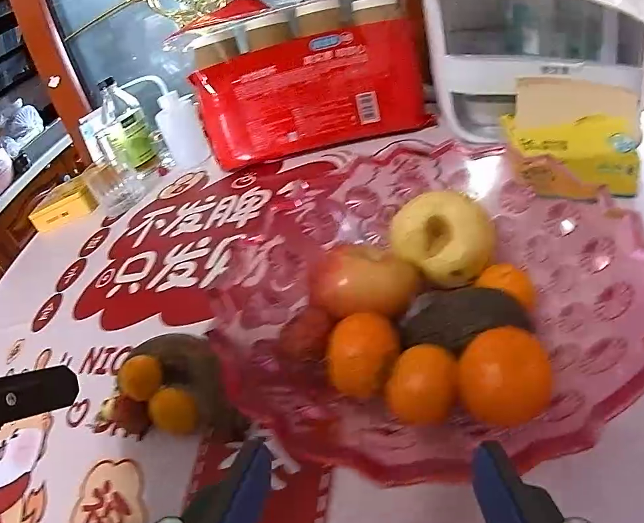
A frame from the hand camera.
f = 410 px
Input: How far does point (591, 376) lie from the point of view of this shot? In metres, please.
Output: The depth is 0.162 m.
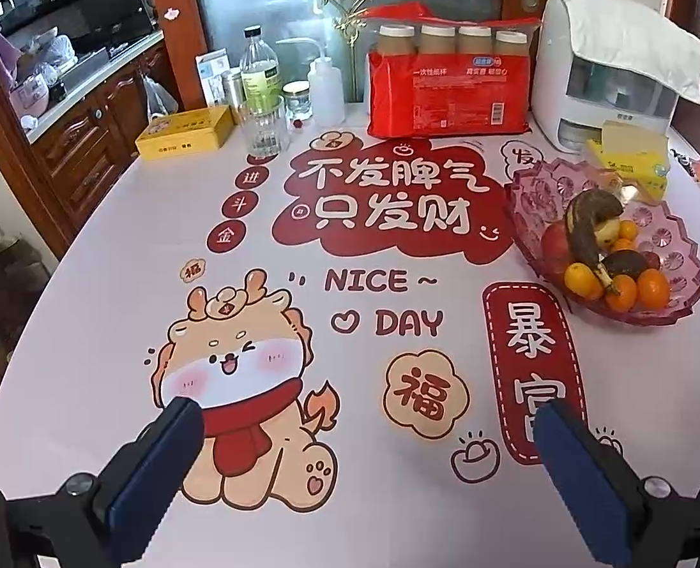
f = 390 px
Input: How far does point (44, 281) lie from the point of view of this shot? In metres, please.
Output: The depth is 1.227 m.
